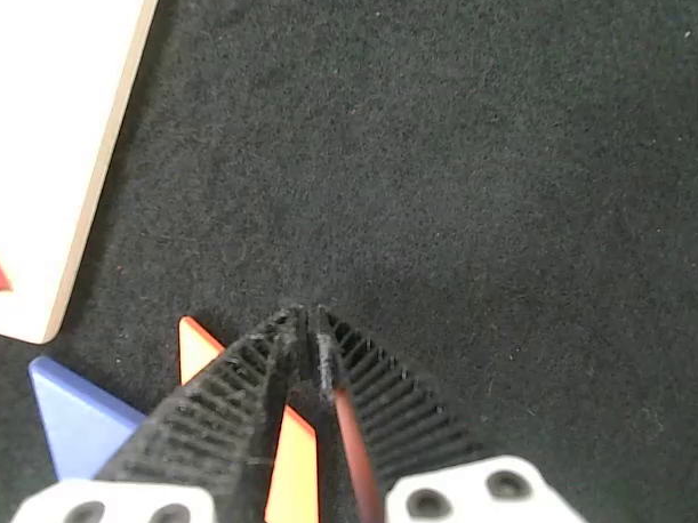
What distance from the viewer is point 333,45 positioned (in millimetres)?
143

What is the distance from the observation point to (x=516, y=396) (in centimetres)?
15.3

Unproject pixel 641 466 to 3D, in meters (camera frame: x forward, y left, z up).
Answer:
(0.158, -0.088, -0.062)

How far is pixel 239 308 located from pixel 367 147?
0.190ft

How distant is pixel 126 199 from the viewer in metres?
0.142

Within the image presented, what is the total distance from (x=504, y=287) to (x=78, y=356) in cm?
12.1

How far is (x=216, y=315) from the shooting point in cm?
14.5

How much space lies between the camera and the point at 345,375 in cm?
10.4

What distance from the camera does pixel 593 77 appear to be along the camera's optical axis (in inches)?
5.87

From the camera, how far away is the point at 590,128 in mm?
150

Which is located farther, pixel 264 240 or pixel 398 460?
pixel 264 240

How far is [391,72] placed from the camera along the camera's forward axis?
0.475ft

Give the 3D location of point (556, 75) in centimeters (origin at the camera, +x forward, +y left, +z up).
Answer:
(14.8, -5.9, 5.3)

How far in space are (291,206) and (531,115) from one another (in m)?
0.073

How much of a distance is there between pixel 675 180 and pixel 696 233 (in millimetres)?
17

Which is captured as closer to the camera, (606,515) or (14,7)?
(14,7)

